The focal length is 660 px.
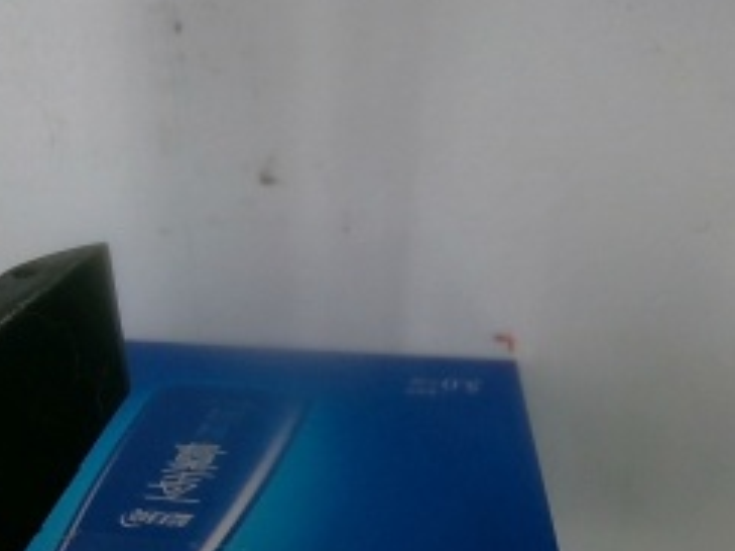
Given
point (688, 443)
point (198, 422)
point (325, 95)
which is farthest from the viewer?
point (688, 443)

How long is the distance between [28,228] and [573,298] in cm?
26.5

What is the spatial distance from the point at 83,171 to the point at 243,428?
0.148 m

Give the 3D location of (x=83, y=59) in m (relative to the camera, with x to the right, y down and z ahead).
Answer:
(-0.128, -0.097, 0.292)

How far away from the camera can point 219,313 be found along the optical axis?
32.8cm

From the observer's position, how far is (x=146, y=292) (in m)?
0.328

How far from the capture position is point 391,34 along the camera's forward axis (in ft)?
0.902

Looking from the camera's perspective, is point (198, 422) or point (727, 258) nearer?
point (198, 422)

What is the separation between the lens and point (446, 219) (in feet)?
0.983

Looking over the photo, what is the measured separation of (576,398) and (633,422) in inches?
1.23

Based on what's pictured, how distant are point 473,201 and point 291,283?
0.095 metres

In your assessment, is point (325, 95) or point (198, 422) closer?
point (198, 422)

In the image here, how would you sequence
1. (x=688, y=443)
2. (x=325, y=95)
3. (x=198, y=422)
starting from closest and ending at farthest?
(x=198, y=422) → (x=325, y=95) → (x=688, y=443)

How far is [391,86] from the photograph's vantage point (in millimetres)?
282

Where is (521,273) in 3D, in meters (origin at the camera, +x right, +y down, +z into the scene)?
(0.072, -0.001, 0.305)

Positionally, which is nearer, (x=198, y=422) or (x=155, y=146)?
(x=198, y=422)

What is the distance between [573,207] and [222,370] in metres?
0.176

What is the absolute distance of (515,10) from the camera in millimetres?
266

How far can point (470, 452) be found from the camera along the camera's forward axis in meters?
0.246

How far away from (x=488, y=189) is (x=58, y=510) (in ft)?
0.676

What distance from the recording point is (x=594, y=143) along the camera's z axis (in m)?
0.281

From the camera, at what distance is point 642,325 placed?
0.307m

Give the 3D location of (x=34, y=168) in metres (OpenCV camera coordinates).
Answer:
(-0.158, -0.051, 0.313)
